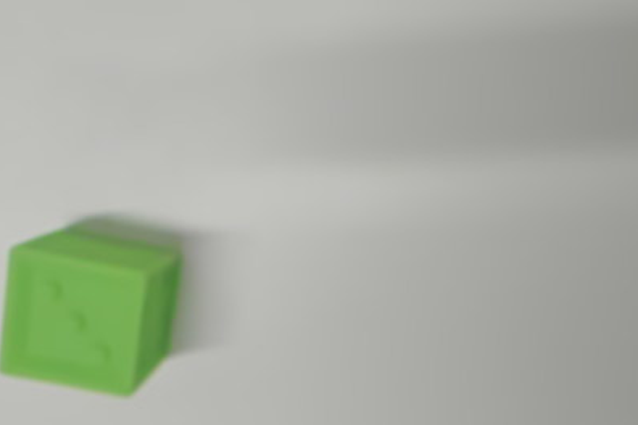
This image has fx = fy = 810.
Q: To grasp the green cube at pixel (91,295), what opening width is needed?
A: 2.8 inches
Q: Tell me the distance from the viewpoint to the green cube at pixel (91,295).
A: 13.1 inches
